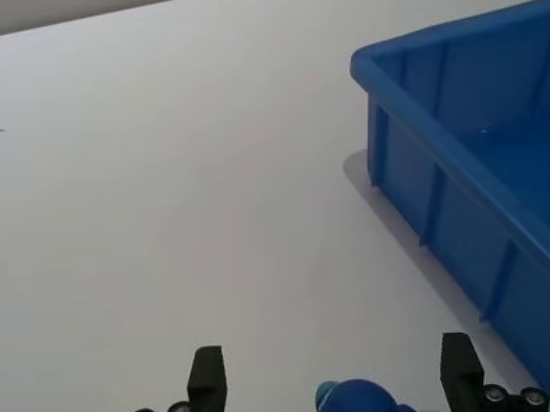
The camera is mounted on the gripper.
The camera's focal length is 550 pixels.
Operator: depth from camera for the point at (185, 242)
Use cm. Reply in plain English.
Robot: The point at (185, 242) lies at roughly 26.7 cm from the camera.
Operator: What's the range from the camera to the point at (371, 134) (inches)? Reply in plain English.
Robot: The point at (371, 134) has a depth from the camera of 10.3 in.
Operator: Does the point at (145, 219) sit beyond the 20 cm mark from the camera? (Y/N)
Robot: Y.
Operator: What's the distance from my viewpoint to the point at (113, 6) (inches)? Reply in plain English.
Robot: From where the picture was taken, the point at (113, 6) is about 17.6 in away.
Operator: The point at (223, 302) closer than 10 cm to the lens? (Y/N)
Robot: N.
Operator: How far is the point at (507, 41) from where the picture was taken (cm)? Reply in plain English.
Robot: The estimated depth of the point at (507, 41) from the camera is 26.5 cm.
